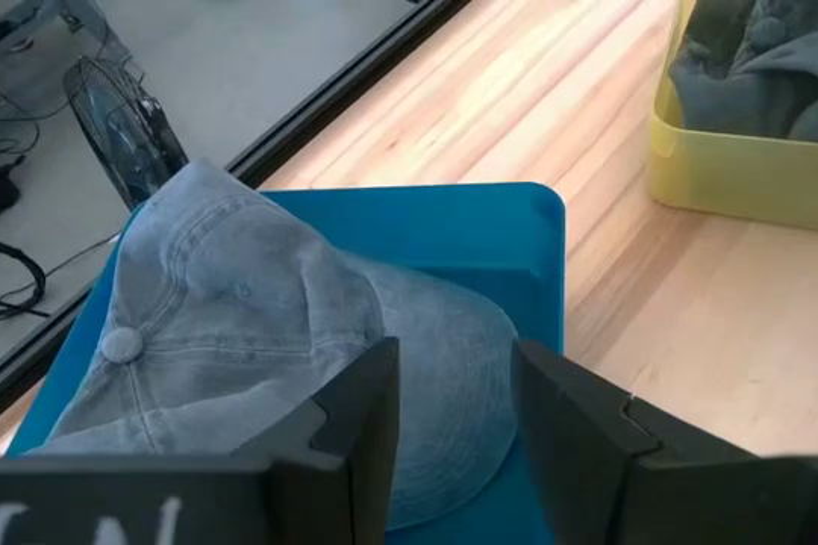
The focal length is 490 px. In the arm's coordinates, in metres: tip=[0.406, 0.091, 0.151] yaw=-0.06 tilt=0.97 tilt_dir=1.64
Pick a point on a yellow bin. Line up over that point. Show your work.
Yellow bin: pixel (773, 177)
Where the gripper would land: (496, 500)
Gap right in the image ≈ 0.149 m
Gap up in the image ≈ 0.129 m
Image right, in the arm's axes = (cos(yaw), sin(yaw)) = (cos(-0.06), sin(-0.06)) = (0.998, -0.060)
Image up, in the arm's axes = (-sin(yaw), cos(yaw)) = (0.060, 0.998)
Move = gap right × image right + gap up × image up = 0.149 × (0.998, -0.060) + 0.129 × (0.060, 0.998) = (0.156, 0.120) m
New position = tip + move = (0.406, 0.091) + (0.156, 0.120) = (0.562, 0.211) m
Distance to move = √(0.156² + 0.120²) = 0.197 m
Lined up before the move (within 0.02 m)? 0.197 ≥ 0.02, so no
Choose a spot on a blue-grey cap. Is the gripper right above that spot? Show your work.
Blue-grey cap: pixel (227, 317)
Where the gripper would land: (496, 500)
Gap right in the image ≈ -0.114 m
Gap up in the image ≈ 0.069 m
Image right, in the arm's axes = (cos(yaw), sin(yaw)) = (cos(-0.06), sin(-0.06)) = (0.998, -0.060)
Image up, in the arm's axes = (-sin(yaw), cos(yaw)) = (0.060, 0.998)
Move = gap right × image right + gap up × image up = -0.114 × (0.998, -0.060) + 0.069 × (0.060, 0.998) = (-0.110, 0.076) m
New position = tip + move = (0.406, 0.091) + (-0.110, 0.076) = (0.296, 0.167) m
Distance to move = √((-0.110)² + 0.076²) = 0.134 m
Lined up (within 0.02 m)? 0.134 ≥ 0.02, so no
